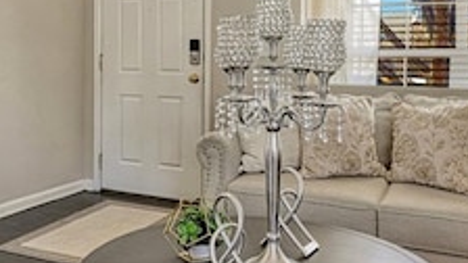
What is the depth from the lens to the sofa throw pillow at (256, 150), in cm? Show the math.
Edges: (240, 150), (303, 150)
Actual size parallel to the image plane ≈ 33.3 cm
Apparent size = 303 - 240 = 63 px
Focal length ≈ 560 px
Distance = focal length · actual size / apparent size = 560 · 33.3 / 63 = 296.0 cm
